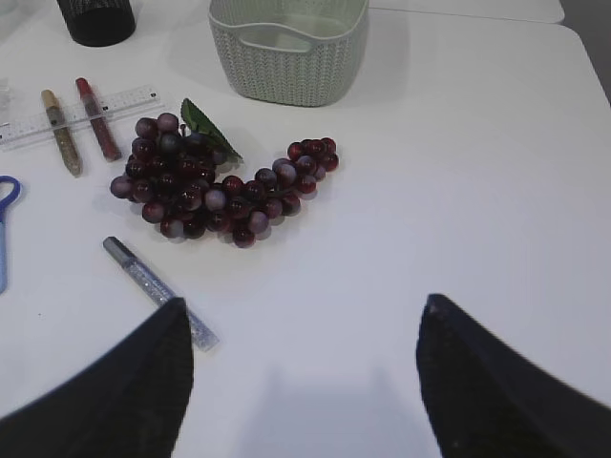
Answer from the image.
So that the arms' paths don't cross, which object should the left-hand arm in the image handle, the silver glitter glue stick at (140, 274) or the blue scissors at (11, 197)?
the blue scissors
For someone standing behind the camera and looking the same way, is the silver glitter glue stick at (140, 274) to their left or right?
left
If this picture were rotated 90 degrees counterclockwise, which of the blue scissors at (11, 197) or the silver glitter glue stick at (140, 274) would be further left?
the blue scissors
